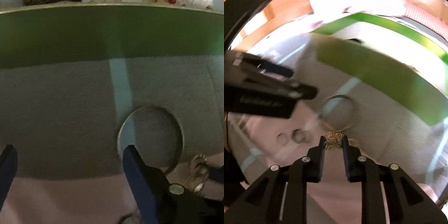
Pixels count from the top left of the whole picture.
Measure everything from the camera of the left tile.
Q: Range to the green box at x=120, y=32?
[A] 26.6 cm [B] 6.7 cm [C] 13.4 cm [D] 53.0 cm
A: [C] 13.4 cm
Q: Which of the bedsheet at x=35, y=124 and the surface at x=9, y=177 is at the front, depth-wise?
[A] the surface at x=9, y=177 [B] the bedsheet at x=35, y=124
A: [A] the surface at x=9, y=177
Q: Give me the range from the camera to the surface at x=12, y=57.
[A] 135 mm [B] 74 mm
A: [A] 135 mm
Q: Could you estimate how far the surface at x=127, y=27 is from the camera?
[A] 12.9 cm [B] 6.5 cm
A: [A] 12.9 cm
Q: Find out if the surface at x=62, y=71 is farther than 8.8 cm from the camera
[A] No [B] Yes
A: [B] Yes
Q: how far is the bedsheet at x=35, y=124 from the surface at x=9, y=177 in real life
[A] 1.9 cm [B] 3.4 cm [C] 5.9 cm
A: [C] 5.9 cm
